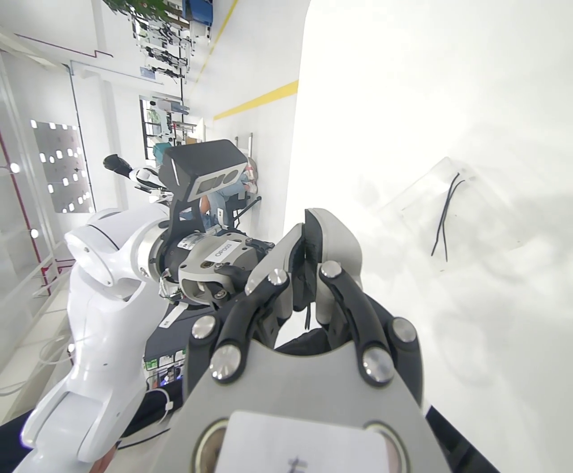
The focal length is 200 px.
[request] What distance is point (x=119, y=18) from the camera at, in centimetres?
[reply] 408.7 cm, roughly.
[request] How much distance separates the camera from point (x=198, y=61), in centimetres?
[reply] I'd estimate 454.9 cm.
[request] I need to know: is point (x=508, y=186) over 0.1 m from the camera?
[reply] Yep.
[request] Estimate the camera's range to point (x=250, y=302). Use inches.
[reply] Estimated at 3.0 in.
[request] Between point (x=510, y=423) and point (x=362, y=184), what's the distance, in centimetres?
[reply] I get 29.0 cm.
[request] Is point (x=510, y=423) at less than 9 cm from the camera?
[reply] Nope.
